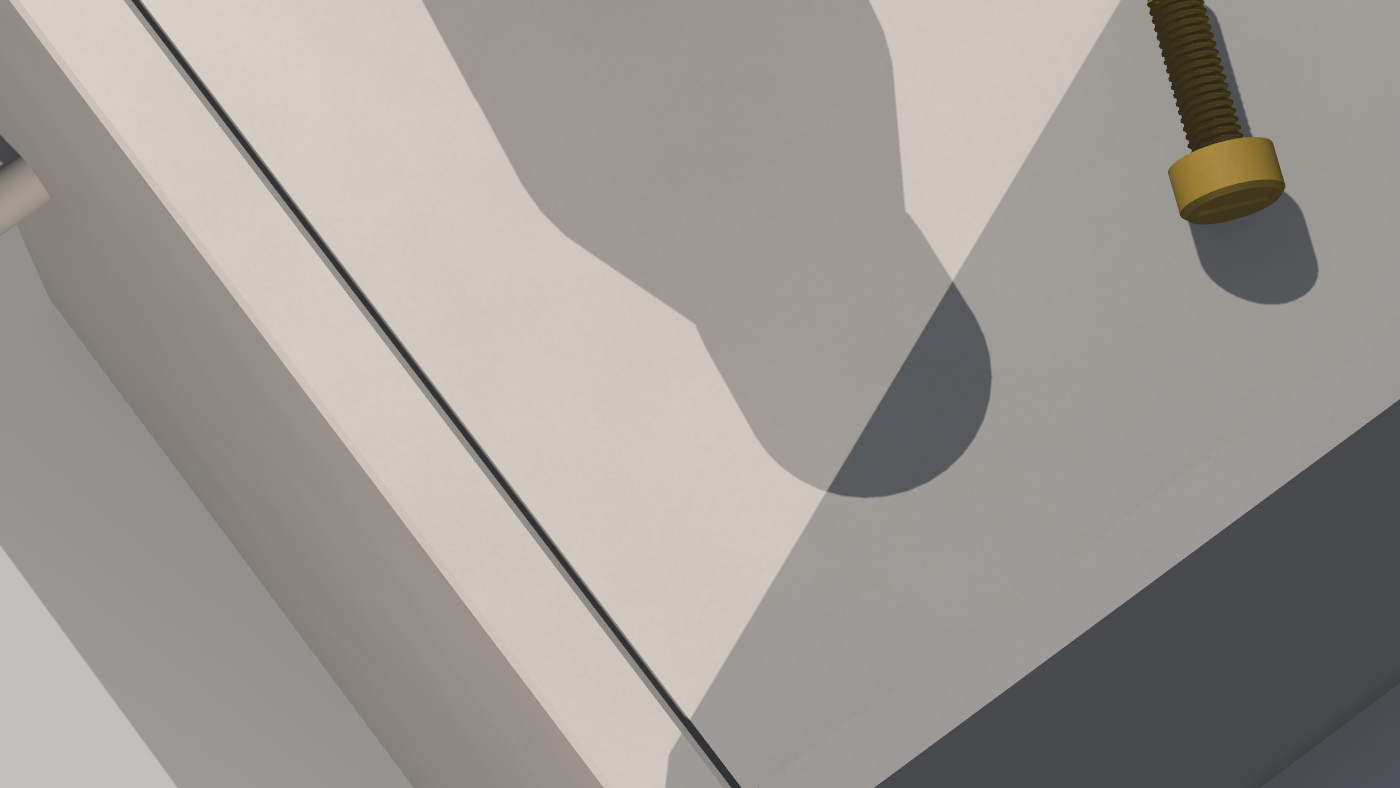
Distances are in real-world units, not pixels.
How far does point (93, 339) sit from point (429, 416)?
0.960 ft

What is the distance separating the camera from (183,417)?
3.082 feet

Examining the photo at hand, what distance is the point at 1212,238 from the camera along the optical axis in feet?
2.409

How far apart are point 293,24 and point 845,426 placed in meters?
0.099

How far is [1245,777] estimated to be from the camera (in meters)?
0.985

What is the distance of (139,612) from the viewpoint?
1.028m

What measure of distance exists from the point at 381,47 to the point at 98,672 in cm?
30.9

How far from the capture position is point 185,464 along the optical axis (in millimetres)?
1005

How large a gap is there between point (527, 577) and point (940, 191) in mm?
81

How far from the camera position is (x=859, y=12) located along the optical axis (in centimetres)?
74.4

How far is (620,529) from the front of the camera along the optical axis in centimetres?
72.3

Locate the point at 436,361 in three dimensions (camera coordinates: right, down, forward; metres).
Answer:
(-0.037, -0.005, 0.730)

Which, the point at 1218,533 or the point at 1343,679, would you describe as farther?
the point at 1343,679

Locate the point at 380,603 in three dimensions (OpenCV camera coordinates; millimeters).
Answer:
(-51, 33, 832)

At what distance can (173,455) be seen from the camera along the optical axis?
101.7cm

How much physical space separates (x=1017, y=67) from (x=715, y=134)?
0.044 metres

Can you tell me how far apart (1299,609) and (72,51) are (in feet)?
0.740

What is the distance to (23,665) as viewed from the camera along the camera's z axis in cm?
102.5

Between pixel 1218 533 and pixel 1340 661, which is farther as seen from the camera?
pixel 1340 661

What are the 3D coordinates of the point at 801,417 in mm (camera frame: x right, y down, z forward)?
(14, 3, 728)
